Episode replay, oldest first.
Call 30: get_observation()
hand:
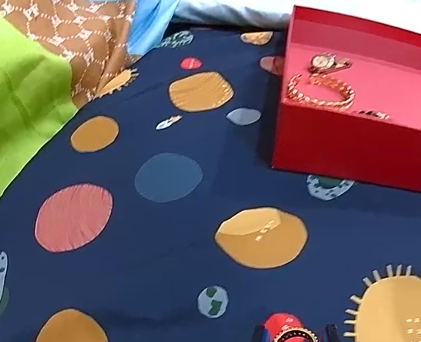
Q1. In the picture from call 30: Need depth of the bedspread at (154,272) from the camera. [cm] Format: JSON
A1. {"value_cm": 17.1}

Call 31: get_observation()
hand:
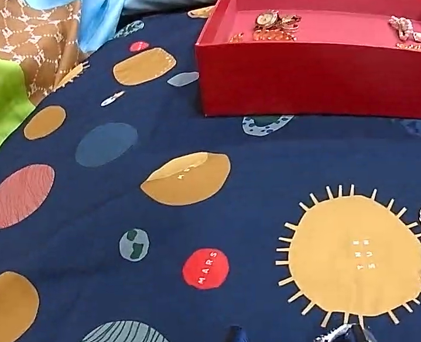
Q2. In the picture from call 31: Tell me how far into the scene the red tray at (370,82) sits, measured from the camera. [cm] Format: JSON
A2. {"value_cm": 19.2}

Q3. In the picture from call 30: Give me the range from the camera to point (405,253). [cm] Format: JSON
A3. {"value_cm": 17.6}

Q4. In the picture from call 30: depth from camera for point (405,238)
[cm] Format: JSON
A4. {"value_cm": 18.4}

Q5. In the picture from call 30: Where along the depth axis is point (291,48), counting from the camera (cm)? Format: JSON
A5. {"value_cm": 38.0}

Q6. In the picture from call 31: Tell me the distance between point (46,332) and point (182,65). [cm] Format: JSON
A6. {"value_cm": 22.8}

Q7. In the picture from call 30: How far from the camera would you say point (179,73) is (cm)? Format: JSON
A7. {"value_cm": 33.0}

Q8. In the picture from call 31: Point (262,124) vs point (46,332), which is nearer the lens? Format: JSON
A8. {"value": "point (46,332)"}

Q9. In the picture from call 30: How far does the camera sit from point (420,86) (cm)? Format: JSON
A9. {"value_cm": 34.2}

